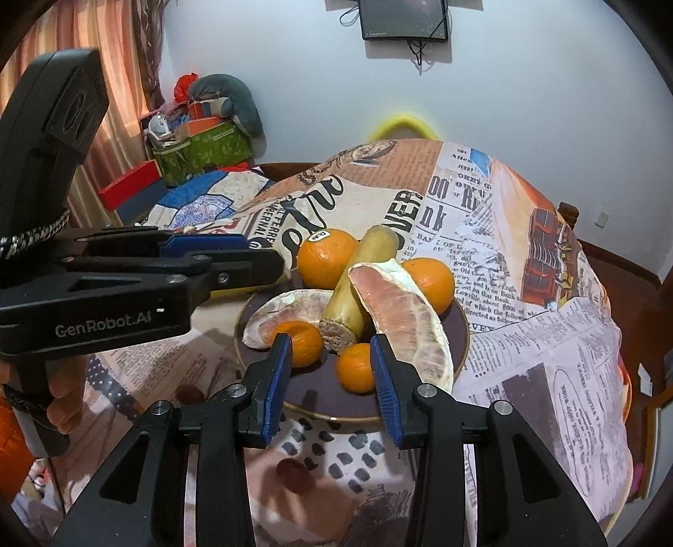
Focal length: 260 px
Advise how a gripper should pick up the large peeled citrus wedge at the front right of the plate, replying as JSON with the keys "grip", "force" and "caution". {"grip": "close the jaws across the wedge's narrow width", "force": "gentle", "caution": "avoid squeezing the soft flesh or knocking the fruit beside it"}
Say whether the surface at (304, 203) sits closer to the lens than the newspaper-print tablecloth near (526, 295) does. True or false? False.
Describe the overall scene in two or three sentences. A plate of fruit, including whole orange citrus, peeled citrus segments and a long yellowish-brown piece, sits on a table covered with a newspaper-print cloth. Black gripper jaws with blue tips reach in from the bottom, and another black gripper labelled GenRobot.AI is held at the left. Behind the table are a pale wall, striped curtains and a pile of colorful items in the corner.
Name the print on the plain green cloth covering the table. It isn't plain green; it's newspaper print.
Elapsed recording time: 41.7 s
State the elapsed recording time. The elapsed recording time is 41.7 s.
